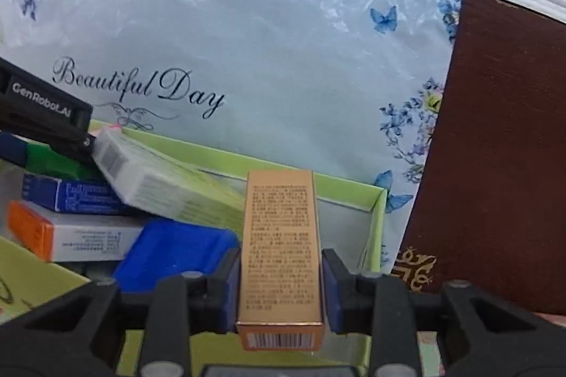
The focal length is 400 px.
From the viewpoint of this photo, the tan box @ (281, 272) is 12.8 centimeters away.
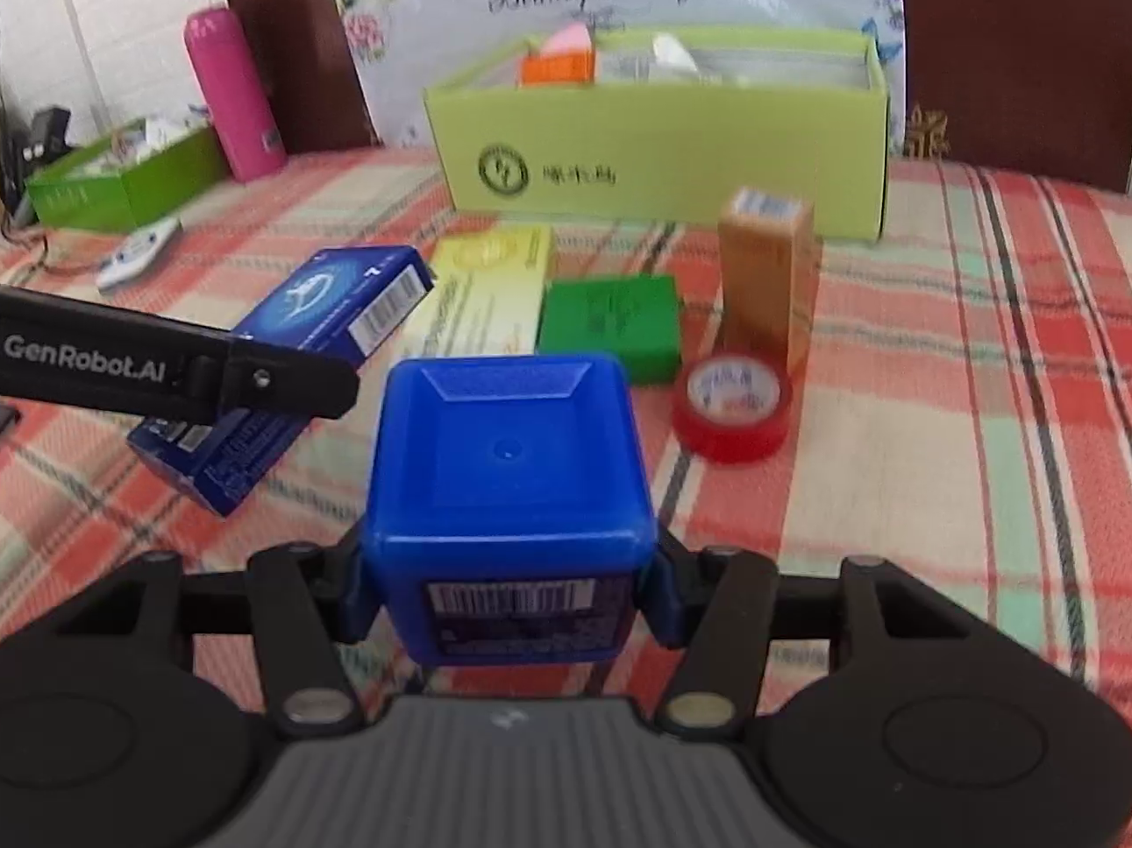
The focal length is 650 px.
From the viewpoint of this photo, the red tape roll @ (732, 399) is 22.9 centimeters away.
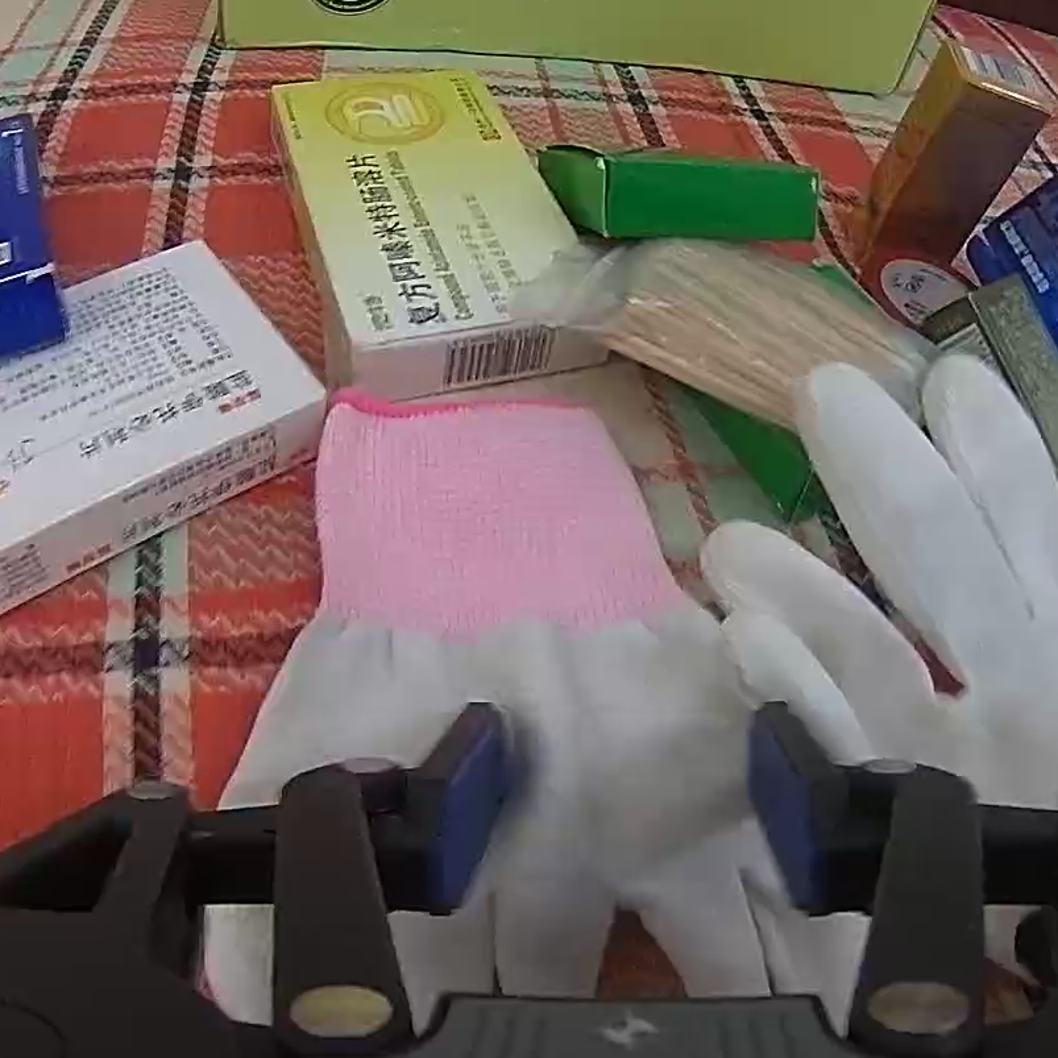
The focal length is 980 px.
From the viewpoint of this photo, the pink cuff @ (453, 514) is 19.6 centimeters away.
